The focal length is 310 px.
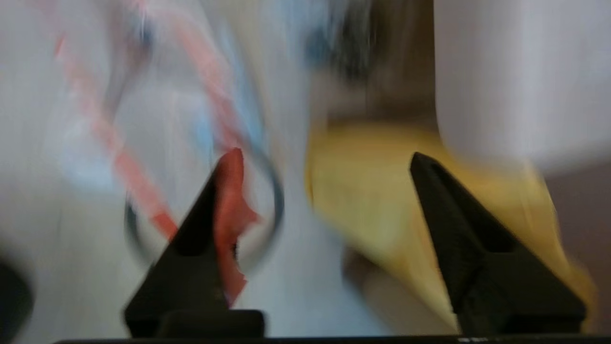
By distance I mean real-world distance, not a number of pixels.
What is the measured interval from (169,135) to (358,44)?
13.07 inches

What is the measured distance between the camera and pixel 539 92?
0.710 ft

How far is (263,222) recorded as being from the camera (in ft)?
1.86

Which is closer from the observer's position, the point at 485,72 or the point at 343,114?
the point at 485,72

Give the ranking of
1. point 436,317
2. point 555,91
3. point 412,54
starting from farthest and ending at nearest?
point 412,54 → point 436,317 → point 555,91

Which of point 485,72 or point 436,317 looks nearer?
point 485,72

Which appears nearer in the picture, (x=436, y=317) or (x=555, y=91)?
(x=555, y=91)

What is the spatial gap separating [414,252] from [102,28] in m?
0.53

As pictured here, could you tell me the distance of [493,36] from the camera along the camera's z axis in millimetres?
209

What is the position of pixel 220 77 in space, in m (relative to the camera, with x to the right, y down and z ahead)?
(-0.138, -0.156, 0.498)

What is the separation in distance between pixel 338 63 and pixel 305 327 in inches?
20.49

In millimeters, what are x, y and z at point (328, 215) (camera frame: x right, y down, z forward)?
(38, 74, 543)

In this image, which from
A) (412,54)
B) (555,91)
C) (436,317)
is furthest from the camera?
(412,54)

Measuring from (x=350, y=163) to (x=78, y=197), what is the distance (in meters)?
0.40

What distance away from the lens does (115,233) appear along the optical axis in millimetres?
476

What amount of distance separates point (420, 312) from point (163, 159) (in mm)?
455

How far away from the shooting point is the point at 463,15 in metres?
0.22

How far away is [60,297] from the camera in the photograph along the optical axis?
464mm

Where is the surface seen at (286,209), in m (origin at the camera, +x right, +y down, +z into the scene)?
(-0.038, 0.067, 0.576)

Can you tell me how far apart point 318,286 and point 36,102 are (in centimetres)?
55.7

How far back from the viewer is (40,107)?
418mm

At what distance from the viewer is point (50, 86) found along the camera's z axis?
0.42 metres

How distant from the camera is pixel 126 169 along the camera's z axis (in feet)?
1.53
